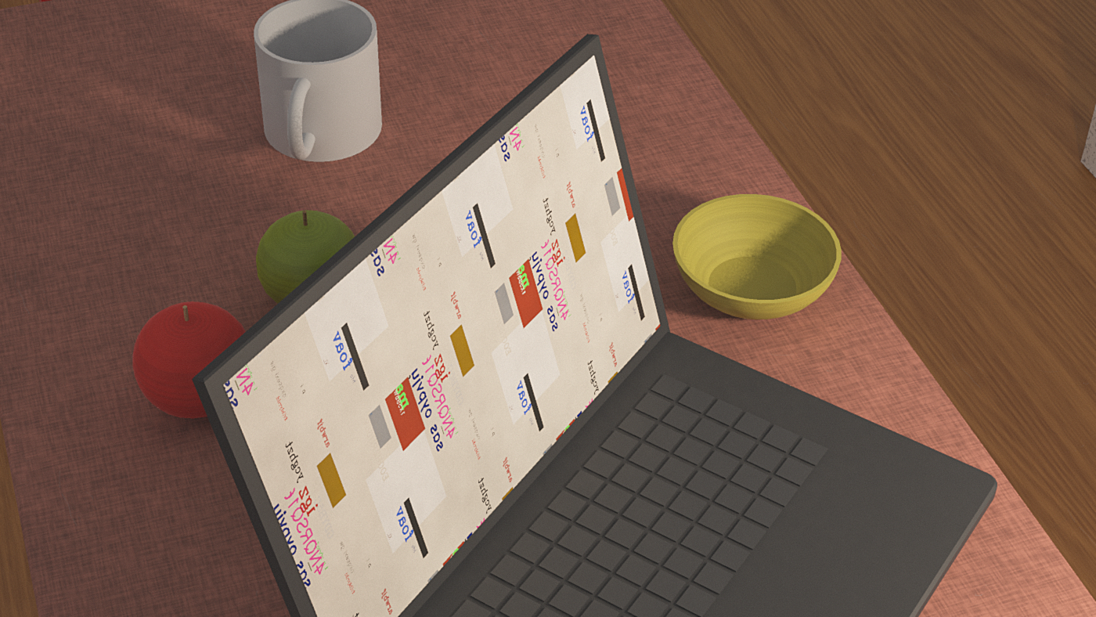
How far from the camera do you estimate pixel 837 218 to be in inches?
99.48

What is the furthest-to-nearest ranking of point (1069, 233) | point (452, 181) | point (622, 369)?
point (1069, 233) → point (622, 369) → point (452, 181)

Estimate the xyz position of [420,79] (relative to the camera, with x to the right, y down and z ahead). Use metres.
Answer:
(-0.095, -0.170, 1.376)

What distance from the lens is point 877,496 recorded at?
1062mm

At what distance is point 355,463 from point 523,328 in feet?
0.478

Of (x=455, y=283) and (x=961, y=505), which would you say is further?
(x=961, y=505)

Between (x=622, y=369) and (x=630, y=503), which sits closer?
(x=630, y=503)

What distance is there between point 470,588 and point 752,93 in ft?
5.986

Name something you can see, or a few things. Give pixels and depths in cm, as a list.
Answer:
- bowl (756, 255): 122.7 cm

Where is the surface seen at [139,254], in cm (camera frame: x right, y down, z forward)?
(-26.9, -3.6, 122.6)

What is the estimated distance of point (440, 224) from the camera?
3.158 feet

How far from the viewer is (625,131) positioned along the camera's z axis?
133.3cm

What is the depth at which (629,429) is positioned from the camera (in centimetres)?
109.6

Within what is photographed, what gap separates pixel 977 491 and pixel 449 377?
31.6 cm

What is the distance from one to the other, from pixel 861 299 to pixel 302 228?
362mm

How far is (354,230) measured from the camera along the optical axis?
1.247 meters

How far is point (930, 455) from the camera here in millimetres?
1086

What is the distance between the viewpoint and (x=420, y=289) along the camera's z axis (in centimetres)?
95.7
